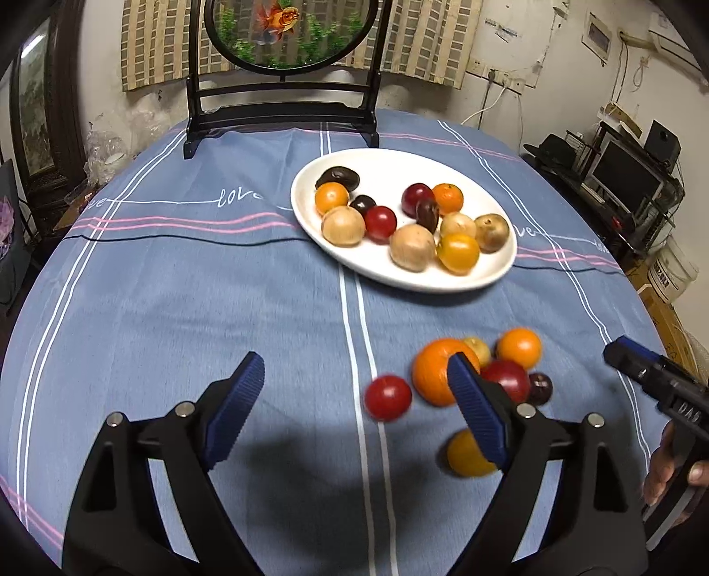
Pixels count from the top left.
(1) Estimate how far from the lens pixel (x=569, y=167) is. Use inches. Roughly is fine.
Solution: around 36 inches
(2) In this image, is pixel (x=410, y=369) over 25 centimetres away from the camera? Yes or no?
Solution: no
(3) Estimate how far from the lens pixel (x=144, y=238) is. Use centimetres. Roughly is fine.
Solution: around 23 centimetres
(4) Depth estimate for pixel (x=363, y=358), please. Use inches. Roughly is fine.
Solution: around 7 inches
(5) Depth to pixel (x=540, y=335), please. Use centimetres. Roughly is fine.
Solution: around 22 centimetres
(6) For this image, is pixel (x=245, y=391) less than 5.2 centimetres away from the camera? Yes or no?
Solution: no
